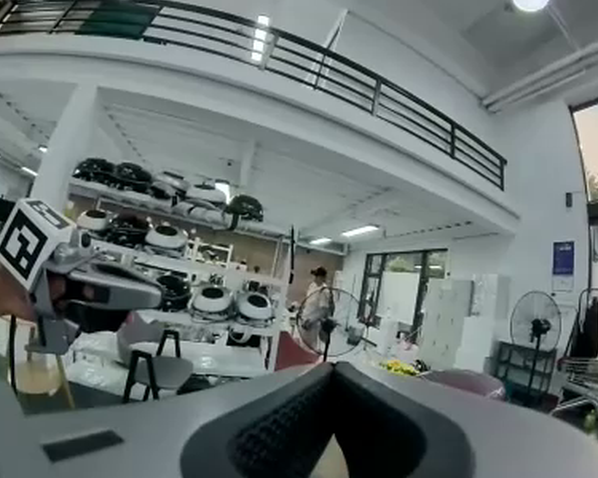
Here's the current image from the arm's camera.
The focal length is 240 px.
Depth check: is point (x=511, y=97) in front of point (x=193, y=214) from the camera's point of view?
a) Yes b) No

b

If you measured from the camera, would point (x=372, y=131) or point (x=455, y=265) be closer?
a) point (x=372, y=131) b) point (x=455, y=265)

a

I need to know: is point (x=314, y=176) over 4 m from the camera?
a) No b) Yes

a

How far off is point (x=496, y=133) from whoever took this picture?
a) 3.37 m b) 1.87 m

a

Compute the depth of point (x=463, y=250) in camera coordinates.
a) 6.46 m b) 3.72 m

b

